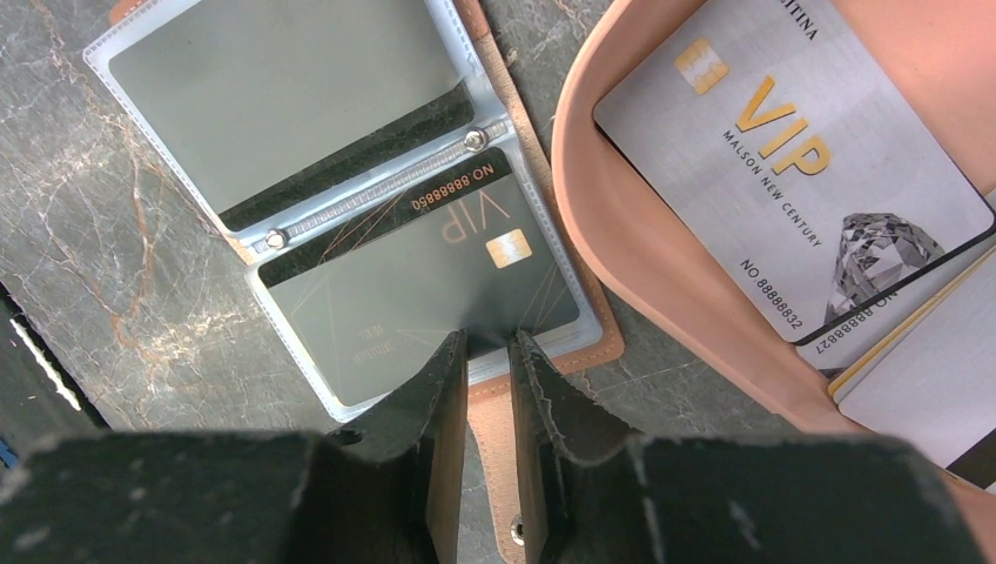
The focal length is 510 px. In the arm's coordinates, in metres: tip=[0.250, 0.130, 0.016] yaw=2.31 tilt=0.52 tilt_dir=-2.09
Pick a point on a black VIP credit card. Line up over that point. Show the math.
Black VIP credit card: at (418, 276)
Spot straight below the gripper: (492, 333)
Offset right in the image ≈ -0.022 m
Offset up in the image ≈ 0.017 m
Image right, in the arm's axes = (cos(yaw), sin(yaw)) = (cos(2.31), sin(2.31)) = (-0.674, 0.739)
Image up, in the arm's axes = (-sin(yaw), cos(yaw)) = (-0.739, -0.674)
Move = offset right · image right + offset up · image up = -0.022 · (-0.674, 0.739) + 0.017 · (-0.739, -0.674) = (0.002, -0.028) m
Goal = tip + move = (0.250, 0.130) + (0.002, -0.028) = (0.252, 0.102) m
Distance to move = √(0.002² + (-0.028)²) = 0.028 m
Already lined up (within 0.02 m)? 0.028 ≥ 0.02, so no
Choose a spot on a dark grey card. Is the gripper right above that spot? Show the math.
Dark grey card: at (282, 106)
Spot straight below the gripper: (492, 333)
Offset right in the image ≈ -0.057 m
Offset up in the image ≈ 0.065 m
Image right, in the arm's axes = (cos(yaw), sin(yaw)) = (cos(2.31), sin(2.31)) = (-0.674, 0.739)
Image up, in the arm's axes = (-sin(yaw), cos(yaw)) = (-0.739, -0.674)
Move = offset right · image right + offset up · image up = -0.057 · (-0.674, 0.739) + 0.065 · (-0.739, -0.674) = (-0.010, -0.086) m
Goal = tip + move = (0.250, 0.130) + (-0.010, -0.086) = (0.240, 0.044) m
Distance to move = √((-0.010)² + (-0.086)²) = 0.087 m
Lined up (within 0.02 m)? 0.087 ≥ 0.02, so no
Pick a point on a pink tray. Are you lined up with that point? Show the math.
Pink tray: at (611, 223)
Spot straight below the gripper: (492, 333)
Offset right in the image ≈ 0.031 m
Offset up in the image ≈ 0.039 m
Image right, in the arm's axes = (cos(yaw), sin(yaw)) = (cos(2.31), sin(2.31)) = (-0.674, 0.739)
Image up, in the arm's axes = (-sin(yaw), cos(yaw)) = (-0.739, -0.674)
Move = offset right · image right + offset up · image up = 0.031 · (-0.674, 0.739) + 0.039 · (-0.739, -0.674) = (-0.050, -0.003) m
Goal = tip + move = (0.250, 0.130) + (-0.050, -0.003) = (0.200, 0.127) m
Distance to move = √((-0.050)² + (-0.003)²) = 0.050 m
Lined up (within 0.02 m)? 0.050 ≥ 0.02, so no
